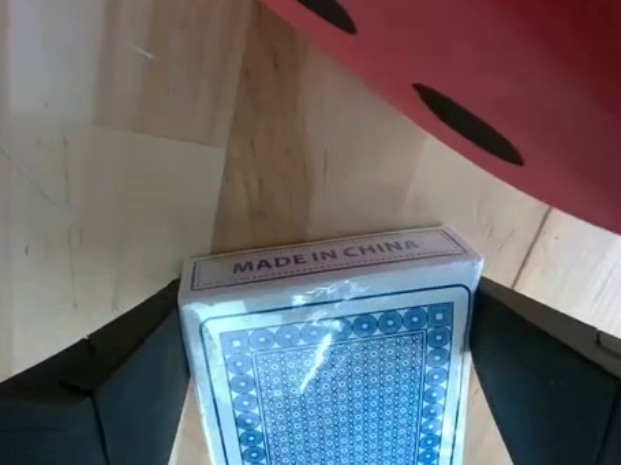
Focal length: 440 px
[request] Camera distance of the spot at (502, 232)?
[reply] 10.9 cm
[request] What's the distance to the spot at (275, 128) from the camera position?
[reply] 9.0 cm
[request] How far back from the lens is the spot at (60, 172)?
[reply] 8.7 cm
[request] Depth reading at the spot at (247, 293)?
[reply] 8.8 cm
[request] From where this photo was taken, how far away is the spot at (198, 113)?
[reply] 8.6 cm
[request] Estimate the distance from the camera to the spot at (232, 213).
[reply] 9.6 cm
